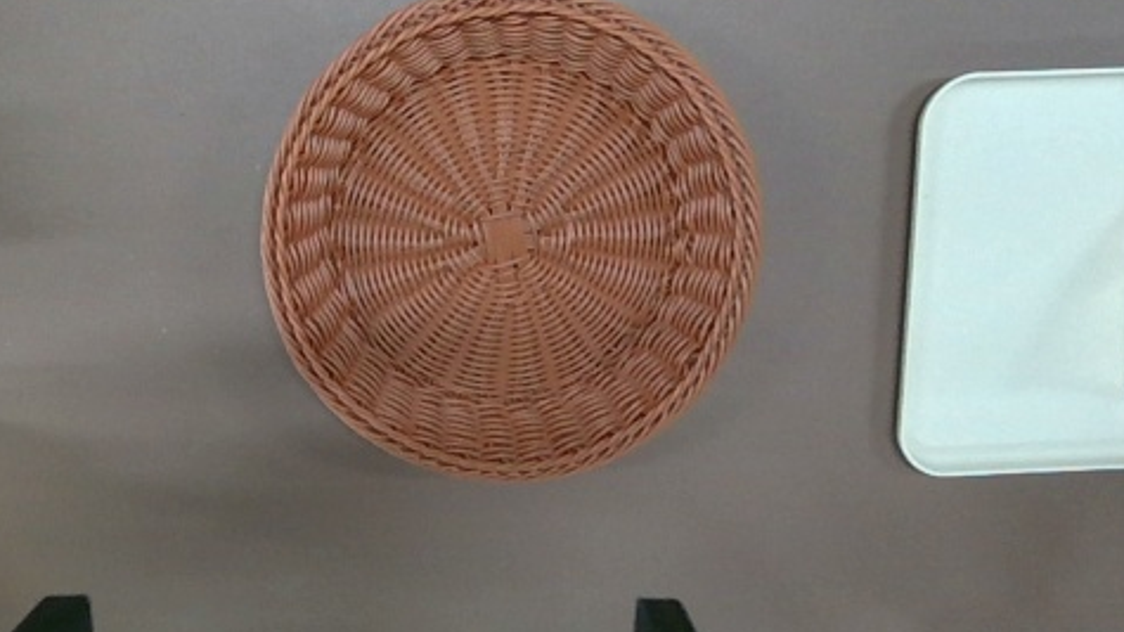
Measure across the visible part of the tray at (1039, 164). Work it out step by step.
Real size: about 26.5 cm
Edge pixels: (1043, 72), (1043, 469)
Size in the image = 469 - 72 = 397 px
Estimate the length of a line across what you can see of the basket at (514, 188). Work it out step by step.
Real size: about 28.8 cm
Edge pixels: (263, 231), (758, 231)
Size in the image = 758 - 263 = 495 px
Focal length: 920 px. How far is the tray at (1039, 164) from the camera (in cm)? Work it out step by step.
Depth = focal length * real size / size in the image = 920 * 26.5 / 397 = 61.4 cm
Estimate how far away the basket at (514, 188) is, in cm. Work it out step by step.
Depth = focal length * real size / size in the image = 920 * 28.8 / 495 = 53.5 cm
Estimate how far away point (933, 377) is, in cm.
61.1
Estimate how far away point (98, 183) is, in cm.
58.4
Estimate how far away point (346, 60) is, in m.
0.512
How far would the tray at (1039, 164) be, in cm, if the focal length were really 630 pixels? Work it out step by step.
Depth = focal length * real size / size in the image = 630 * 26.5 / 397 = 42.1 cm
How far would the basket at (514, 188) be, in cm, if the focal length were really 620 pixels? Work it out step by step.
Depth = focal length * real size / size in the image = 620 * 28.8 / 495 = 36.1 cm
